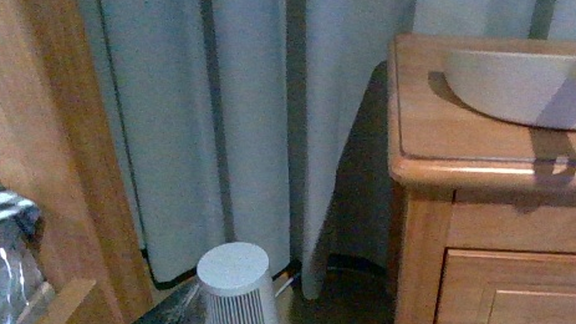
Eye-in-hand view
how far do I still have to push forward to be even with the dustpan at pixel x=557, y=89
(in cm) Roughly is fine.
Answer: ~31 cm
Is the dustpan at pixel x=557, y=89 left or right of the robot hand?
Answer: right
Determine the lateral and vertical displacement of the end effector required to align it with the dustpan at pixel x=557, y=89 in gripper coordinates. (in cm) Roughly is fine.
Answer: 15 cm to the right / 5 cm down
